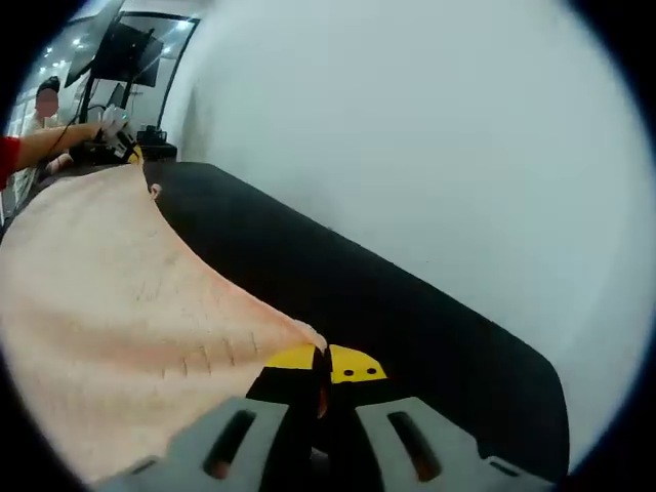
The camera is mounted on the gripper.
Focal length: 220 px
quick q: pixel (297, 171) under 40 inches from the cam? True or false?
=> true
quick q: pixel (271, 151) under 50 inches from the cam? True or false?
=> true
quick q: pixel (368, 241) under 20 inches from the cam? True or false?
=> true
quick q: pixel (457, 201) under 8 inches from the cam? True or false?
=> false
quick q: pixel (174, 207) under 8 inches from the cam? True or false?
=> false
quick q: pixel (383, 283) under 24 inches from the cam? True or false?
=> true
